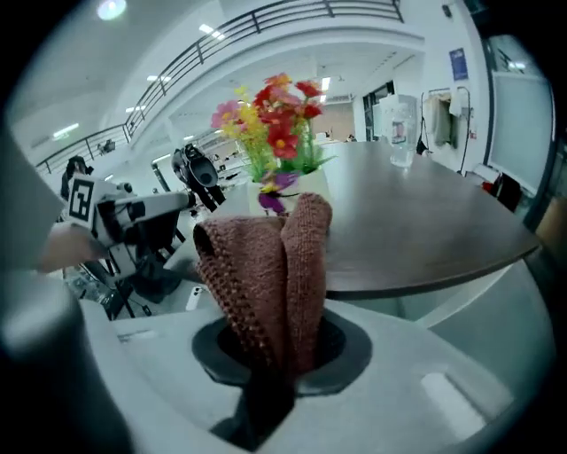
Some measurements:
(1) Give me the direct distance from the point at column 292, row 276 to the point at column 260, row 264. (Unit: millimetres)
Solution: About 19 mm.
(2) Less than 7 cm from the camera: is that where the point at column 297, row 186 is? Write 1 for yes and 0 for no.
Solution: 0
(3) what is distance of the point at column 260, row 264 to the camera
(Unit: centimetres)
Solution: About 7.1 cm.
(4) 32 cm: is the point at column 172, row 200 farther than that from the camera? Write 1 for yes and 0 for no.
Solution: 0
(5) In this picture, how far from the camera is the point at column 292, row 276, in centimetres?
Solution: About 6.9 cm.
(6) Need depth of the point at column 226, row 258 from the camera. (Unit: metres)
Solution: About 0.068 m.
